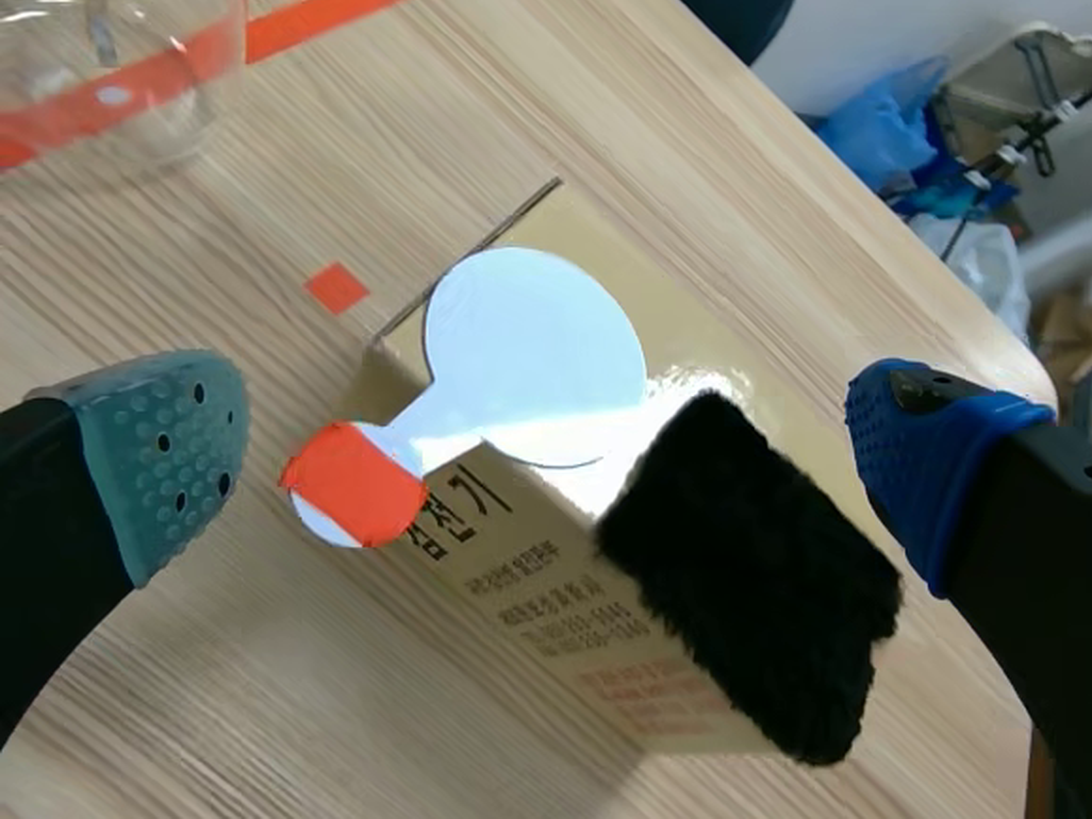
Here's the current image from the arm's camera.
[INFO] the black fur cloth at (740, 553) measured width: 9.3 centimetres
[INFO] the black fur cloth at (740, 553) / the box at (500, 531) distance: 7.2 centimetres
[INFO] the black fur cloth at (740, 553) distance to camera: 21.0 centimetres
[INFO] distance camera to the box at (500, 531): 22.5 centimetres
